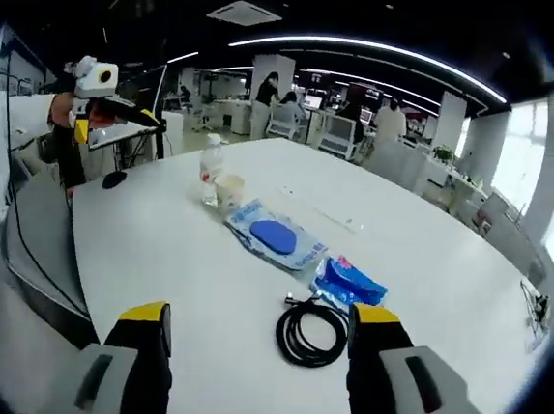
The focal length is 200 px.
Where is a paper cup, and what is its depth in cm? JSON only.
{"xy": [228, 184], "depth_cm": 46.2}
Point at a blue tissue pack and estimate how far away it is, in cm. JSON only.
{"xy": [262, 231], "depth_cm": 43.3}
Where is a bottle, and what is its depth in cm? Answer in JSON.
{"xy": [211, 160], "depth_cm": 45.1}
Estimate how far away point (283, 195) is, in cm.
59.9
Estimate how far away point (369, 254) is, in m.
0.41
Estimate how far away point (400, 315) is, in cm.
27.4
